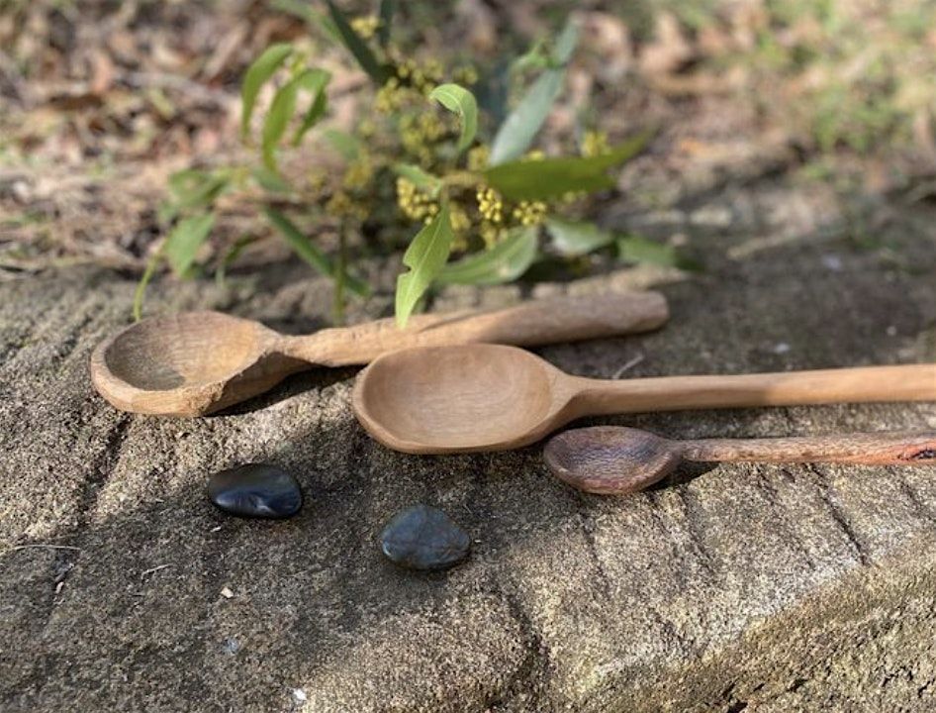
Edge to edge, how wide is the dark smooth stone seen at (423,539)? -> 0.023 metres
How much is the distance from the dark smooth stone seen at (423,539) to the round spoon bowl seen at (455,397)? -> 0.080 metres
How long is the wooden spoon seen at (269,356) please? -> 0.233 metres
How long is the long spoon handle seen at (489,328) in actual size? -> 0.163 metres
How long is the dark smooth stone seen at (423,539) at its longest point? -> 0.032 metres
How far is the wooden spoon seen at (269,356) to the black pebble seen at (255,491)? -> 0.065 metres
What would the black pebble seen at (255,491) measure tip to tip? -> 0.034 metres
